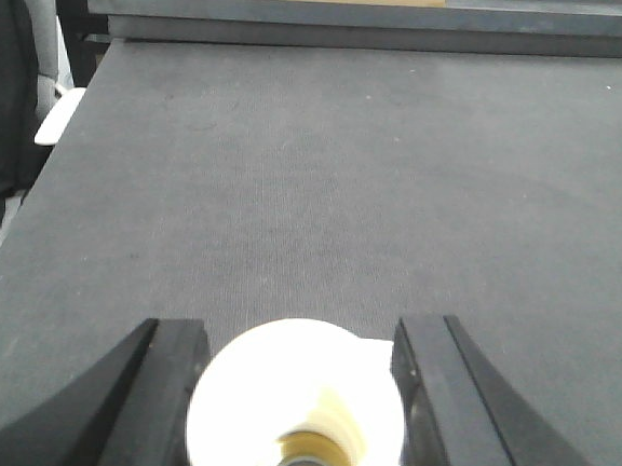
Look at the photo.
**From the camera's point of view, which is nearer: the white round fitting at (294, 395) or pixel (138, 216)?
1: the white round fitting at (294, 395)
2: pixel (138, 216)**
1

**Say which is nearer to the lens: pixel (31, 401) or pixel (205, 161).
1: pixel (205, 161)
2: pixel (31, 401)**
2

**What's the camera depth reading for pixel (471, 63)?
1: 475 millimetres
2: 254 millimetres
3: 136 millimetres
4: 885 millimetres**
4

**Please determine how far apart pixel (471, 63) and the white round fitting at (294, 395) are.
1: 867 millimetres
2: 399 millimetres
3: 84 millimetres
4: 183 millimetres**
1

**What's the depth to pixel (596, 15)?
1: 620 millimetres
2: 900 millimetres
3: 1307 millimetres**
2

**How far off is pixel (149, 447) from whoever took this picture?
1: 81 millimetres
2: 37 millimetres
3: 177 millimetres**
1

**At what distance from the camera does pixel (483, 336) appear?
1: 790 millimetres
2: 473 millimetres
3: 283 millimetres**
2

